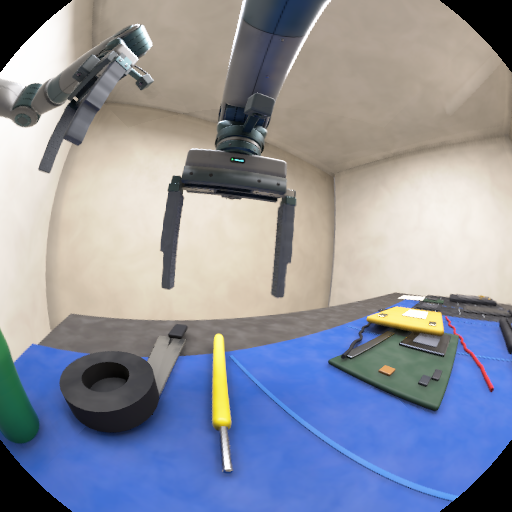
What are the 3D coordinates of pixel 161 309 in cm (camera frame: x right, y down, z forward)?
(-96.0, 54.3, 171.2)

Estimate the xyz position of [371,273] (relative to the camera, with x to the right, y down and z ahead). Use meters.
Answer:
(1.617, 0.245, 2.312)

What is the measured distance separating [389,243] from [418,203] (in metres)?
0.688

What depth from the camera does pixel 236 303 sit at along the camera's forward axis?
7.076 feet

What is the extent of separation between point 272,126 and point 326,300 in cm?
277.9

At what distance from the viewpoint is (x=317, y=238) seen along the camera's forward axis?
112.64 inches

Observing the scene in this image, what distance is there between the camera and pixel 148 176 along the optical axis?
5.249 ft

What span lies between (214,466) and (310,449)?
83mm

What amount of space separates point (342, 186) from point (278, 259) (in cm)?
317.6

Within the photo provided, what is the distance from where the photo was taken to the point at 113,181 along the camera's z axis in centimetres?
140.8

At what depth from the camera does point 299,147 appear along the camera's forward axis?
2.369 meters

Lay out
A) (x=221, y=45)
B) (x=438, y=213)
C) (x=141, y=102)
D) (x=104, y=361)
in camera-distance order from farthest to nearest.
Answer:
(x=438, y=213) → (x=141, y=102) → (x=221, y=45) → (x=104, y=361)

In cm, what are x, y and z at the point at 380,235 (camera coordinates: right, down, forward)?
(172.4, -28.4, 222.7)

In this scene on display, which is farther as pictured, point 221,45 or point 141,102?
point 141,102

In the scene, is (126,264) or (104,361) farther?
(126,264)

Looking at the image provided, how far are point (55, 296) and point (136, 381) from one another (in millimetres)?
2119

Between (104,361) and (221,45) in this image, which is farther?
(221,45)

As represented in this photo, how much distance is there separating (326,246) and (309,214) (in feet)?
2.070

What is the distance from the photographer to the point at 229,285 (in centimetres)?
210.8

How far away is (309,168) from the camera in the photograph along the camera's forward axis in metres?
2.778

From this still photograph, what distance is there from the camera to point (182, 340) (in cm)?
30.4

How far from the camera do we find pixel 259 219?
229.8cm

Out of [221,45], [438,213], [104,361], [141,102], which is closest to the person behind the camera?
[104,361]
